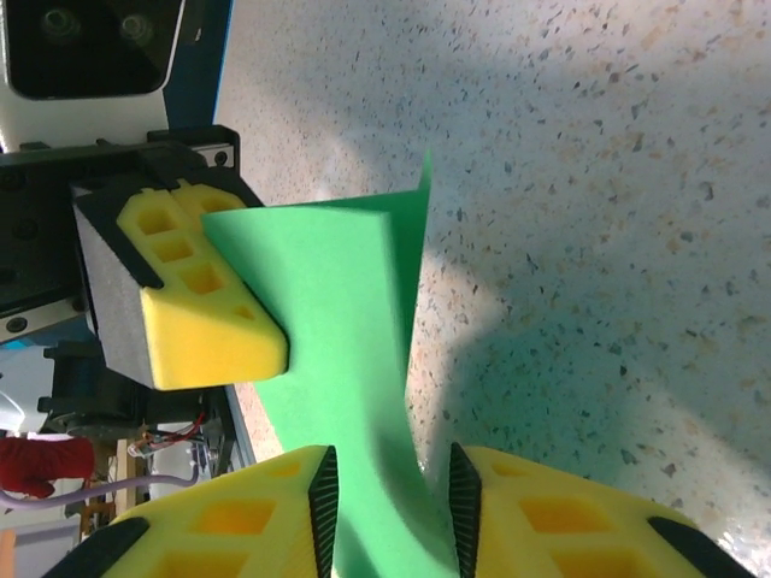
Query: how far do the fingers have to go forward to get to the smooth green sheet at (343,325)
Result: 27 mm
Query: Which way is the smooth green sheet at (343,325), left or right of the gripper jaws?
Result: left
Query: Per the end effector's camera, does it need to go up or down to point at the smooth green sheet at (343,325)?
Result: up
